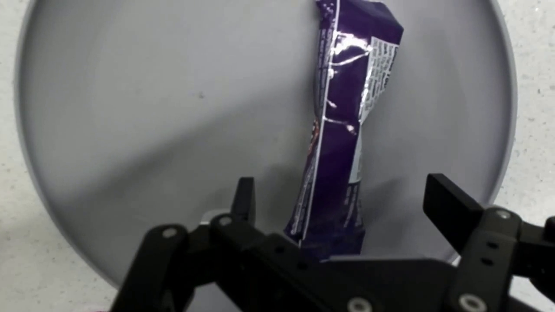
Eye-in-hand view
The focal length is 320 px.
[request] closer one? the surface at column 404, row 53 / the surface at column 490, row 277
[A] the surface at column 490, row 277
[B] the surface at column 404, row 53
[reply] [A]
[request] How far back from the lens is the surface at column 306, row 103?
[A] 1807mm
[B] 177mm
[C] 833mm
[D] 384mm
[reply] [B]
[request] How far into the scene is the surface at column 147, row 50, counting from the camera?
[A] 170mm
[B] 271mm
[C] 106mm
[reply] [A]
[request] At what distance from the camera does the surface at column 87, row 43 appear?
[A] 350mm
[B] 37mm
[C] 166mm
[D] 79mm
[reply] [C]
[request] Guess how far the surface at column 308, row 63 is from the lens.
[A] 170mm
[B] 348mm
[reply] [A]
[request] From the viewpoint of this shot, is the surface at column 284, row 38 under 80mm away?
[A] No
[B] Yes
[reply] [A]
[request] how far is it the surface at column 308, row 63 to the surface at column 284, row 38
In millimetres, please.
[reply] 18mm
